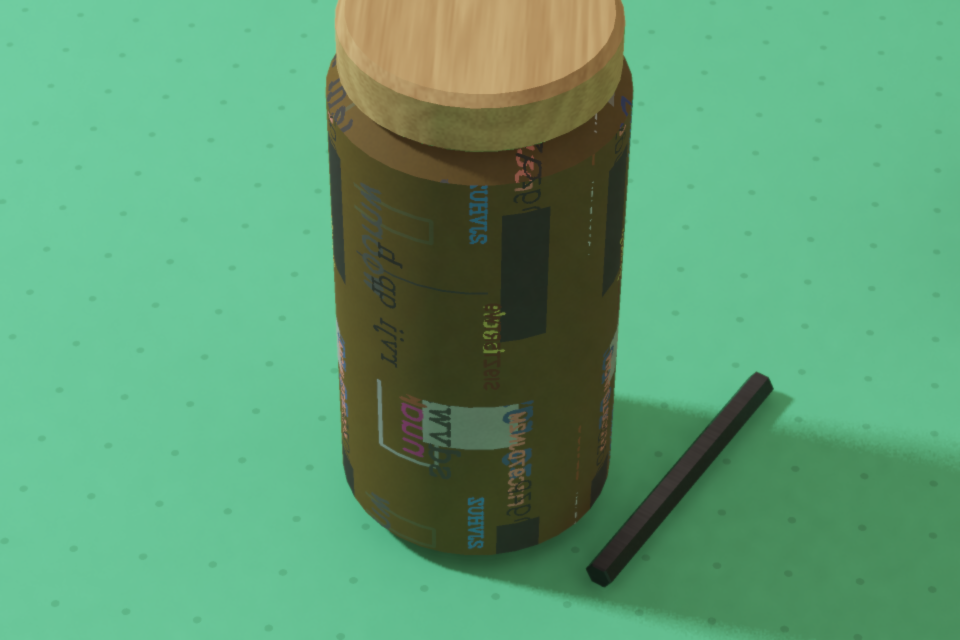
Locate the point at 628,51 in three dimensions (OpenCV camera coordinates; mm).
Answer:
(43, -79, 732)

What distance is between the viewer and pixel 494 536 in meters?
0.582

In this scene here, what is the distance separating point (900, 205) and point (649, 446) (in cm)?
11.6

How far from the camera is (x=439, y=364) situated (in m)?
0.543

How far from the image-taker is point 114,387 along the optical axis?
2.075ft

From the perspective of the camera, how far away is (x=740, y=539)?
59.8 cm

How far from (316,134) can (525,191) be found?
0.205m

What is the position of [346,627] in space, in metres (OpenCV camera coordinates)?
(-0.031, 0.071, 0.578)

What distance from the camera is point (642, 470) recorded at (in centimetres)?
61.4

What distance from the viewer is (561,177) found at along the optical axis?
510 mm

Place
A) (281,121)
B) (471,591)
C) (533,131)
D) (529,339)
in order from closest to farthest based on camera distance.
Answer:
(533,131) → (529,339) → (471,591) → (281,121)

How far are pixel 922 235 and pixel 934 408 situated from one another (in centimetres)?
6.5

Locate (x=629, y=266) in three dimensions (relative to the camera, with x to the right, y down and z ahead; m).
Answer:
(0.040, -0.014, 0.666)

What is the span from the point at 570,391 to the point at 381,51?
97 millimetres

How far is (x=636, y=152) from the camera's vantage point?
69.9cm

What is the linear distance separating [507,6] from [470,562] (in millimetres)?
144

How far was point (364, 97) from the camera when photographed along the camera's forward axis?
1.665ft

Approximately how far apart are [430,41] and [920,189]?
22.6cm

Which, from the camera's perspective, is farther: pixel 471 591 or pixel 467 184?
pixel 471 591

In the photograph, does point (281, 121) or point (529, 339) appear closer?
point (529, 339)

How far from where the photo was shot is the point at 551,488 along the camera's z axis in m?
0.577

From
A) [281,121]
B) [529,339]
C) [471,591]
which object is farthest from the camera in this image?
[281,121]
